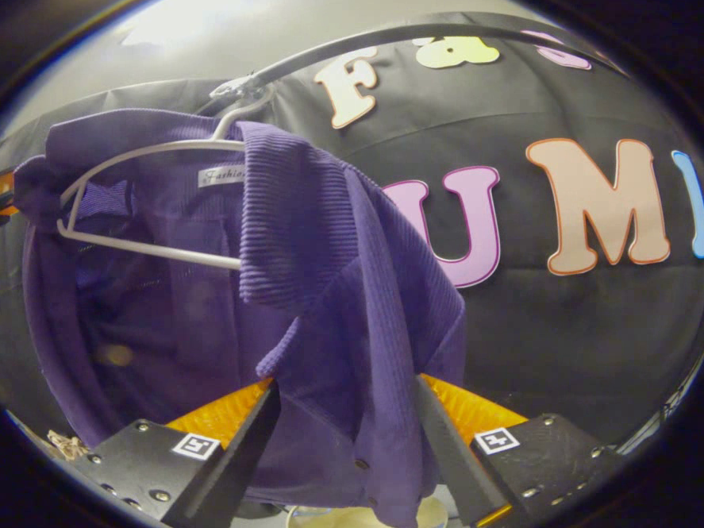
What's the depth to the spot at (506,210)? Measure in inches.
16.9 in.
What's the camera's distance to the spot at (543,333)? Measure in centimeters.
It's 40.8 cm away.
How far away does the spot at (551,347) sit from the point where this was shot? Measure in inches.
It's roughly 15.6 in from the lens.
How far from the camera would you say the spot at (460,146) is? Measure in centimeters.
The depth is 46.1 cm.
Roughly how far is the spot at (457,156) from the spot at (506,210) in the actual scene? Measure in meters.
Estimated: 0.167 m.
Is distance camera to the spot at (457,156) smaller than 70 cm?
Yes.
